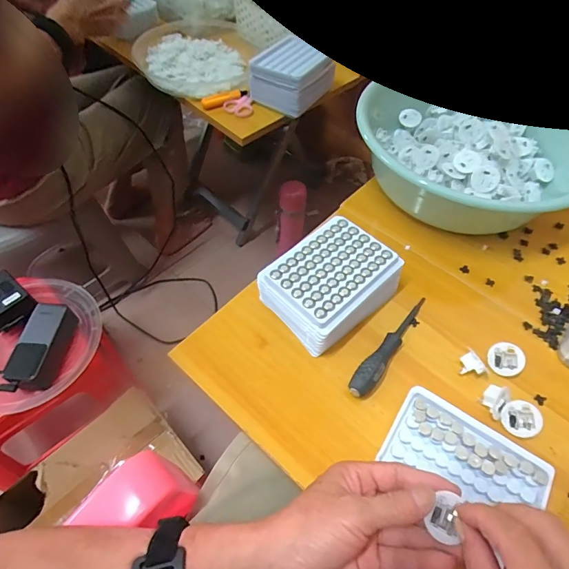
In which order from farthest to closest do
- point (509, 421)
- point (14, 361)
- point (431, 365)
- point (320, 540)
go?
point (14, 361)
point (431, 365)
point (509, 421)
point (320, 540)

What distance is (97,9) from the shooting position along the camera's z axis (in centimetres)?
53.8

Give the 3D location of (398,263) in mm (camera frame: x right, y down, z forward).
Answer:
(119, -22, 405)

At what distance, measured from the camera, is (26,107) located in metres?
0.688

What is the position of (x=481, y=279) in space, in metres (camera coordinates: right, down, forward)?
(0.230, -0.006, 0.456)

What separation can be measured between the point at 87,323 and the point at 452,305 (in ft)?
1.816

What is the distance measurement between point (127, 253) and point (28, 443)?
1.385ft

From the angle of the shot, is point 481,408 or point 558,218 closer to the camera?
point 481,408

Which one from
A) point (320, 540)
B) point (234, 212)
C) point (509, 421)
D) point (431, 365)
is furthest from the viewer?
point (234, 212)

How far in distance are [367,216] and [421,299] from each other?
0.133 meters

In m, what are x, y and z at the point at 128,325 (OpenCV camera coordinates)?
(-0.364, 0.096, 0.909)

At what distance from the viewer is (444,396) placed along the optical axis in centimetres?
38.6

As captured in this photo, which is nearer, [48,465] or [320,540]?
[320,540]

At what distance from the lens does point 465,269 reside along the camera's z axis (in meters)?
0.460

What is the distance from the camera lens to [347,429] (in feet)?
1.193

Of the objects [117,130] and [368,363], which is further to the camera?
[117,130]

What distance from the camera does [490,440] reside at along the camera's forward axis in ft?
1.128

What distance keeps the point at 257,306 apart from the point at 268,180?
22.67 inches

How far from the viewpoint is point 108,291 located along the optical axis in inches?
34.76

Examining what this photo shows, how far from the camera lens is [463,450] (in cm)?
34.0

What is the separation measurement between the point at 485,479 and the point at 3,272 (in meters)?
0.679

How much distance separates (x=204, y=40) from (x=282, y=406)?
0.620 metres

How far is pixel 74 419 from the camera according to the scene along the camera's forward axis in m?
0.748
